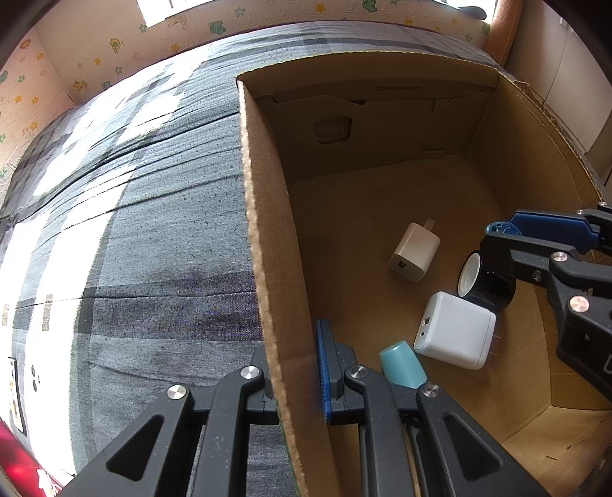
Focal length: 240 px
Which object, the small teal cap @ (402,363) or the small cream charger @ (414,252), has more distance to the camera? The small cream charger is the more distant one.
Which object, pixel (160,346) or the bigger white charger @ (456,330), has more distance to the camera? Pixel (160,346) is the more distant one.
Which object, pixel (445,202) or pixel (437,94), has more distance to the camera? Pixel (445,202) is the more distant one.
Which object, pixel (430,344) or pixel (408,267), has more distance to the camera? Pixel (408,267) is the more distant one.
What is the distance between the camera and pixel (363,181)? Pixel (363,181) sits about 20.6 cm away.
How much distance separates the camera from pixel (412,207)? Maybe 19.0 cm.
